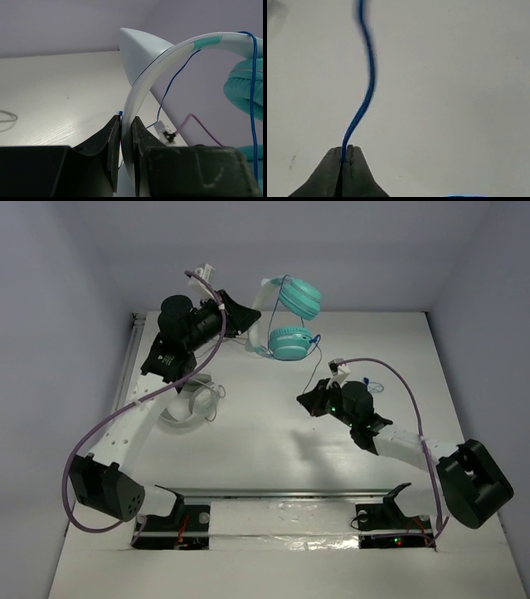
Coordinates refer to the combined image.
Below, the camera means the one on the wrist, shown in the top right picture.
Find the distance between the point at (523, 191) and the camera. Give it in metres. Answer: Approx. 0.240 metres
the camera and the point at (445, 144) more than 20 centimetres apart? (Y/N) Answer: Y
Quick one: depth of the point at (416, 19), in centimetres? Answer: Approx. 31.4 centimetres
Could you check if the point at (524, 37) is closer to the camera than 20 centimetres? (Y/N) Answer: N
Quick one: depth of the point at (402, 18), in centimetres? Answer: Approx. 32.1 centimetres
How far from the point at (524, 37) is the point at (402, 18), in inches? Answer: Approx. 3.8 inches
